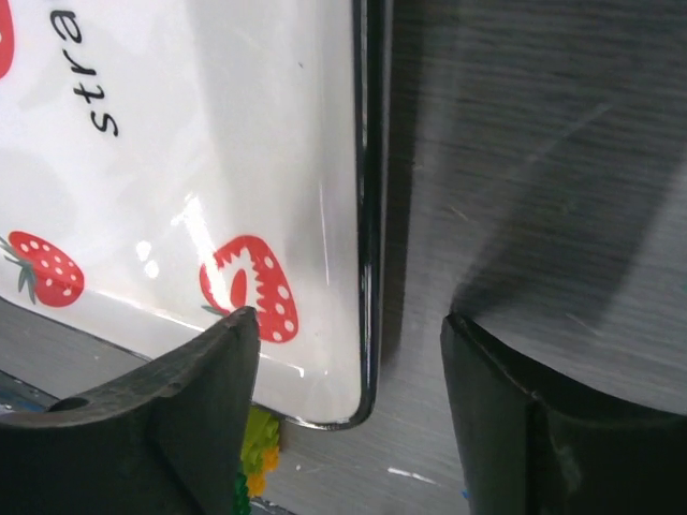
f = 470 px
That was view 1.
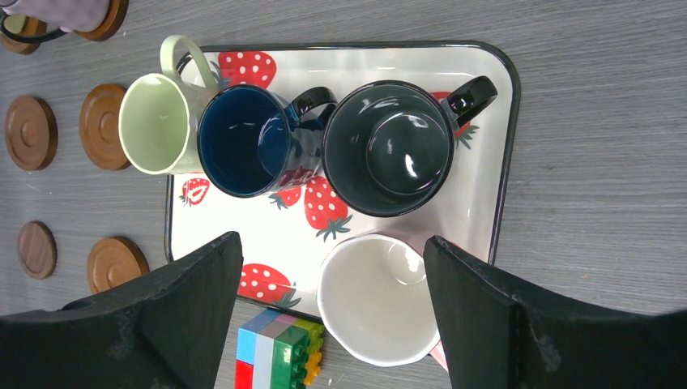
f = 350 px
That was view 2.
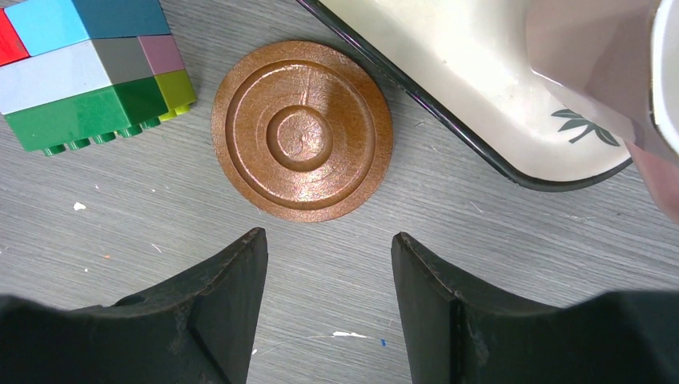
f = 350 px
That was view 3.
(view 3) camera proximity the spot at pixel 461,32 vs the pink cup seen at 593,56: pink cup seen at 593,56
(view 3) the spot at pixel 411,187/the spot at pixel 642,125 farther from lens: spot at pixel 411,187
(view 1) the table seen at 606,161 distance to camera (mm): 96
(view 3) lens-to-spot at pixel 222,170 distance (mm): 233
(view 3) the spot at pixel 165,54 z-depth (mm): 189
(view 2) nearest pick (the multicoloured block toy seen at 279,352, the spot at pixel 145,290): spot at pixel 145,290
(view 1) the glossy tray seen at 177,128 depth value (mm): 144
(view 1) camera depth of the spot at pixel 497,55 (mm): 92
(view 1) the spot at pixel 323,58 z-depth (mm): 108
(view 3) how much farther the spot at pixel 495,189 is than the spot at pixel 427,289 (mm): 123
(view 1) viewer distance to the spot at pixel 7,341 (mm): 395
